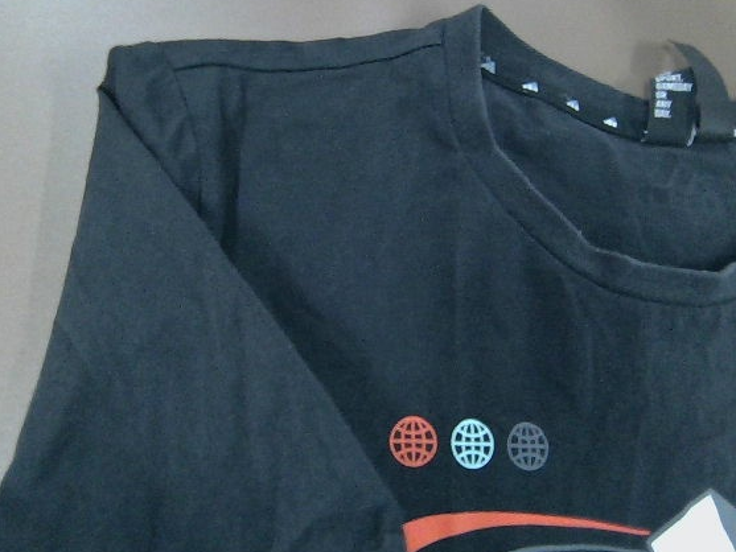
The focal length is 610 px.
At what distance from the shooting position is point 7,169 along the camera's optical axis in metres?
0.232

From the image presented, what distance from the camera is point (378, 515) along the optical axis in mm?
215

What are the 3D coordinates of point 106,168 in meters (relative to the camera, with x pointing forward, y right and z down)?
(0.239, -0.103, -0.042)

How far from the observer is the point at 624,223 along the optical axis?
29.0 centimetres

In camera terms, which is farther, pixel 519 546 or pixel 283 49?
pixel 283 49

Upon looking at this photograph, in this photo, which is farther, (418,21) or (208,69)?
(418,21)

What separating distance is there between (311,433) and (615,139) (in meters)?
0.203

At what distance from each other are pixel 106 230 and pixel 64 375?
56 millimetres

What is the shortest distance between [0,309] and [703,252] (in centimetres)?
30.5

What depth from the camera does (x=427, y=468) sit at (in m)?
0.240

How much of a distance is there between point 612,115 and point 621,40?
47 mm

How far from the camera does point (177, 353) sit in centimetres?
22.9

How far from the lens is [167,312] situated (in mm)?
230

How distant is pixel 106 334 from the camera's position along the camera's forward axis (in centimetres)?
22.6

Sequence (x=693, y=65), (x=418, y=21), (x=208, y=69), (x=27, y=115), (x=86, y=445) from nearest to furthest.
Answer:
(x=86, y=445) → (x=27, y=115) → (x=208, y=69) → (x=418, y=21) → (x=693, y=65)

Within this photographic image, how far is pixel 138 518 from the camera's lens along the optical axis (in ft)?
0.701

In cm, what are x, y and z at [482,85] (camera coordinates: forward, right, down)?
(28.6, 5.3, -8.9)

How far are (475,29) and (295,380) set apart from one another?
0.602 feet

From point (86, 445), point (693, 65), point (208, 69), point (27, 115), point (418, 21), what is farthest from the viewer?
point (693, 65)

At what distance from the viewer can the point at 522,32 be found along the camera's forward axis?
30.1 cm

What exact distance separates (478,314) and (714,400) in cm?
11.5

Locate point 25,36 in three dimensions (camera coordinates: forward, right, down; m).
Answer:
(0.245, -0.139, -0.097)

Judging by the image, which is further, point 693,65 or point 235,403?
point 693,65
